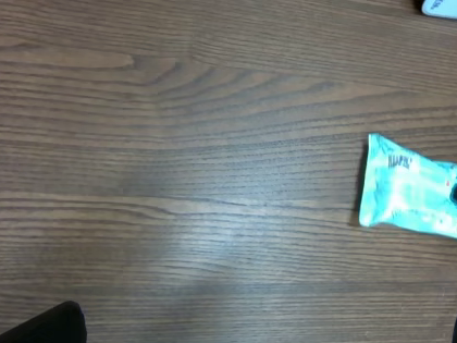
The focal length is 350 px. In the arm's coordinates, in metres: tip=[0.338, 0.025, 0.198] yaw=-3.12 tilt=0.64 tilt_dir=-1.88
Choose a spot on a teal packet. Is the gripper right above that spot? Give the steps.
Teal packet: pixel (410, 181)
Where the gripper would land: (203, 273)
Gap right in the picture ~ 0.191 m
Gap up in the picture ~ 0.086 m
Picture right, in the arm's axes = (cos(yaw), sin(yaw)) = (cos(-3.12), sin(-3.12)) = (-1.000, -0.022)
Picture up, in the arm's axes = (-sin(yaw), cos(yaw)) = (0.022, -1.000)
Move = gap right * picture right + gap up * picture up = 0.191 * (-1.000, -0.022) + 0.086 * (0.022, -1.000) = (-0.189, -0.090) m
Target = tip + move = (0.338, 0.025) + (-0.189, -0.090) = (0.149, -0.065) m
Length of the move = sqrt((-0.189)**2 + (-0.090)**2) = 0.209 m
Lined up (within 0.02 m)? 0.209 >= 0.02, so no
